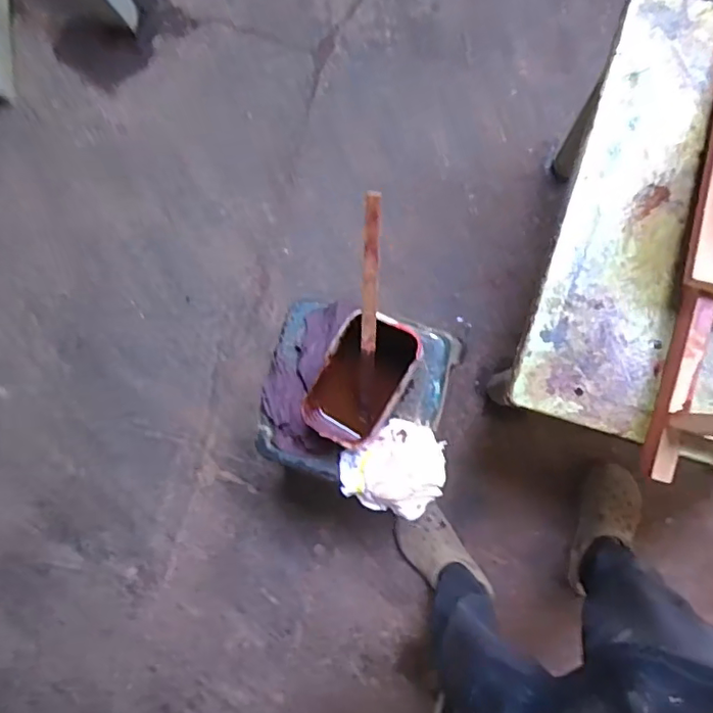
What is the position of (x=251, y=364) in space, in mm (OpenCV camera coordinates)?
(-241, 18, 1336)

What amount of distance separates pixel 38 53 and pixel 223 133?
0.528m

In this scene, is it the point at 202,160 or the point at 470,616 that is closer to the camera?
the point at 470,616

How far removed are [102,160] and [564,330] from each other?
1205mm

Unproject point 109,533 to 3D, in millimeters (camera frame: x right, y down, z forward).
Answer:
(-549, 395, 1287)

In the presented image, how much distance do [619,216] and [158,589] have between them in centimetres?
120.9

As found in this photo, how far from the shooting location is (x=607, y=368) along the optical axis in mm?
766

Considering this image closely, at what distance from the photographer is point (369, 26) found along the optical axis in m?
1.384

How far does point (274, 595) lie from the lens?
1.290m

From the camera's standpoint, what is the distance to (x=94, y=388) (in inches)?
53.59

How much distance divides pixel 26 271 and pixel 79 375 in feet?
0.931

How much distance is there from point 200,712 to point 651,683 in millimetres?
1088

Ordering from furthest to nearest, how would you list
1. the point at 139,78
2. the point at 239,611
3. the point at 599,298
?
the point at 139,78
the point at 239,611
the point at 599,298

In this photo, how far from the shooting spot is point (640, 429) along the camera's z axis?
2.478 feet

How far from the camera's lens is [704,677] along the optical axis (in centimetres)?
52.5

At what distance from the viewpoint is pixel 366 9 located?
4.573 feet

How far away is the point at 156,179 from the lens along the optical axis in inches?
55.82

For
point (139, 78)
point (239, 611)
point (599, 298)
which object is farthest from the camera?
point (139, 78)

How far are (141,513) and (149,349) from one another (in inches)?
14.70

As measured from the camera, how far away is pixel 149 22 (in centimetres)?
146.2

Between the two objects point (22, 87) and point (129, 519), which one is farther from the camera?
point (22, 87)

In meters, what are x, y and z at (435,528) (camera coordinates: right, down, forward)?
(0.167, 0.363, 1.208)

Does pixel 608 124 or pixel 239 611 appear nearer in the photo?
pixel 608 124
